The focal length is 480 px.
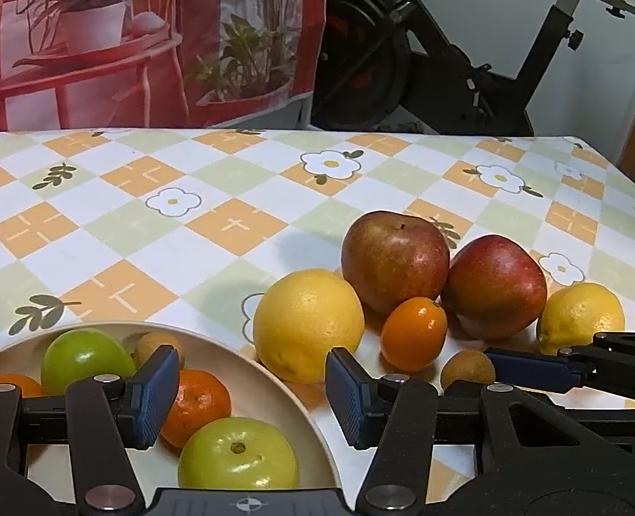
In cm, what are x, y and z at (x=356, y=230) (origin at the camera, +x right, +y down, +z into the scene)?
(2.3, -1.6, 28.2)

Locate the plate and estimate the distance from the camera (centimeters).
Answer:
(292, 402), 21.0 centimeters

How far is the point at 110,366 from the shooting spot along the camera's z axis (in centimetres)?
19.0

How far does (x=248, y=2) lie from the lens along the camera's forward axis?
1003mm

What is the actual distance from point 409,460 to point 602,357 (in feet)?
0.61

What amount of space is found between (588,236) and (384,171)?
21.2cm

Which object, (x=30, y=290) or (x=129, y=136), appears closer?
(x=30, y=290)

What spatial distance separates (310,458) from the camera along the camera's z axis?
0.20 meters

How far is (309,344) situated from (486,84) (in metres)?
0.99

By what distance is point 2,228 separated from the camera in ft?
1.01

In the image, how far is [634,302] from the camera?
337 mm

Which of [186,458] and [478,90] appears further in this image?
[478,90]

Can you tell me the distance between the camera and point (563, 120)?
1300 mm

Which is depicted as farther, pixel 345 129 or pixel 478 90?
pixel 345 129

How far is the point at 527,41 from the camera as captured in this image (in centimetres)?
124.4

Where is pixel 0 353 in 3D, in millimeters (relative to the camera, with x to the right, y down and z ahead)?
(-156, 50, 196)

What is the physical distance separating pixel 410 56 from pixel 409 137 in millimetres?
887

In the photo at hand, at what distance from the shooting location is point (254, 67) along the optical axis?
1.13 meters
